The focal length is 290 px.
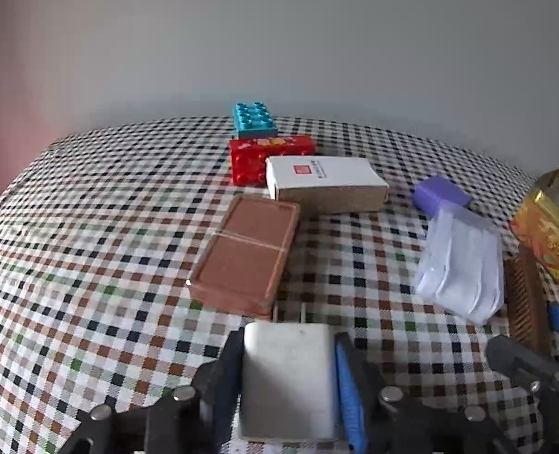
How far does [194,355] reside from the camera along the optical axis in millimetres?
156

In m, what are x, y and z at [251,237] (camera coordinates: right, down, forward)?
(-0.019, 0.007, 0.192)

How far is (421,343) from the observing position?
0.533 feet

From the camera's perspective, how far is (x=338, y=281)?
7.83 inches

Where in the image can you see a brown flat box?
[245,254]

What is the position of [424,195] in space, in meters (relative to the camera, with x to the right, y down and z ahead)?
(0.131, -0.032, 0.241)

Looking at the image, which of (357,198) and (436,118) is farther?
(436,118)

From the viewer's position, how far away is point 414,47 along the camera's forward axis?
31.5 cm

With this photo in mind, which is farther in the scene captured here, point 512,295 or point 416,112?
point 416,112

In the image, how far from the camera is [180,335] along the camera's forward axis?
0.545ft

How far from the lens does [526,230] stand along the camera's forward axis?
8.79 inches

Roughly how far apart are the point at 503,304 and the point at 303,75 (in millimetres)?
370

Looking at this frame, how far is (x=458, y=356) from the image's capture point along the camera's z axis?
6.04 inches

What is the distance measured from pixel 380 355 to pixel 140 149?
35.9 centimetres

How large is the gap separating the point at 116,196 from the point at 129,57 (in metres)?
0.262

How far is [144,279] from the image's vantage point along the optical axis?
0.197m

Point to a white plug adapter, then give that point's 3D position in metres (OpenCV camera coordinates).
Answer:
[289,381], at (0.003, 0.058, 0.099)

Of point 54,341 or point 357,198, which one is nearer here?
point 54,341

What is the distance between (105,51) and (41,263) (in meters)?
0.356
